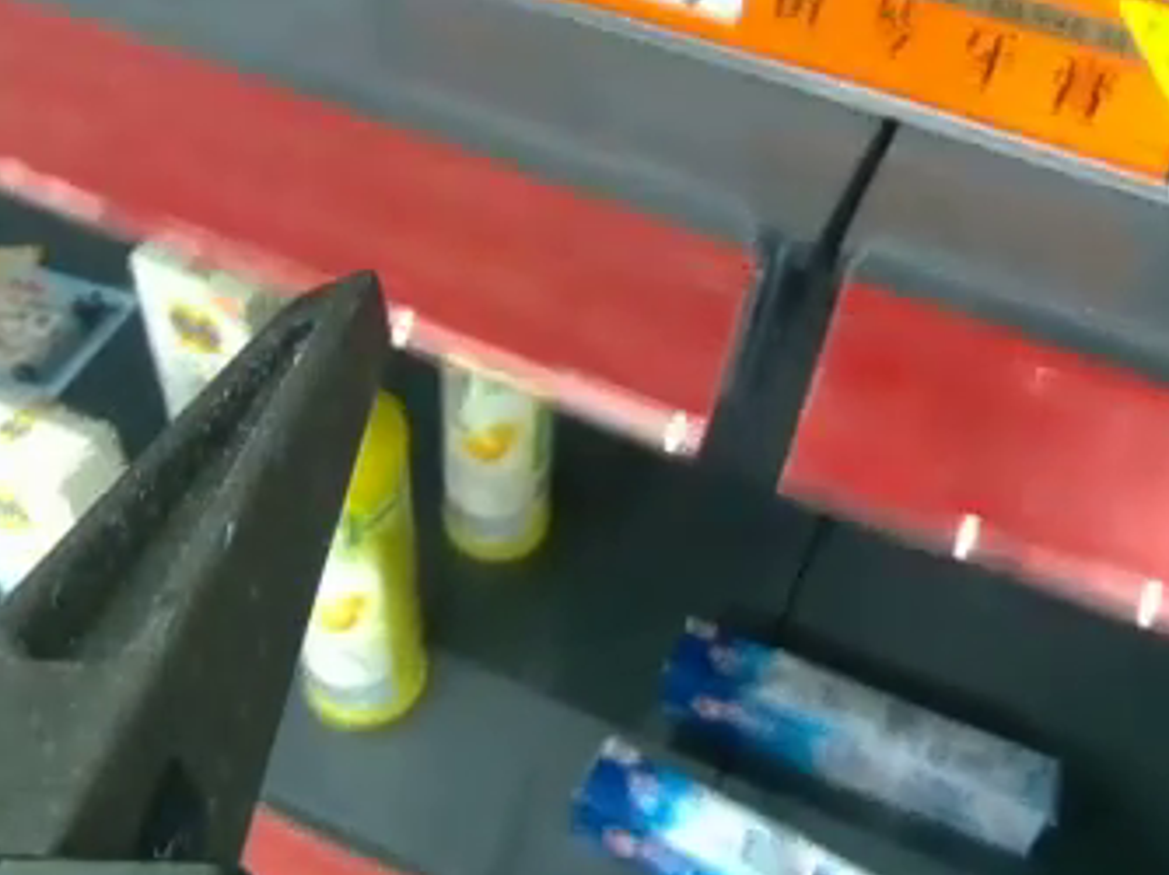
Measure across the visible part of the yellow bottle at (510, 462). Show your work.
Physical size ≈ 5.6 cm
Opposite edges: (442, 462), (551, 462)
Size in pixels = 551 - 442 = 109 px
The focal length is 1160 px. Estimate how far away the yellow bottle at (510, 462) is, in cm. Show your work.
Depth = focal length · physical size / size in pixels = 1160 · 5.6 / 109 = 59.6 cm
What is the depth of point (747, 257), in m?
0.221
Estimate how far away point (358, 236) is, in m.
0.239
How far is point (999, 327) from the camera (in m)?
0.216
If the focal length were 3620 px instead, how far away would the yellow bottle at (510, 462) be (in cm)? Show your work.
Depth = focal length · physical size / size in pixels = 3620 · 5.6 / 109 = 186.0 cm
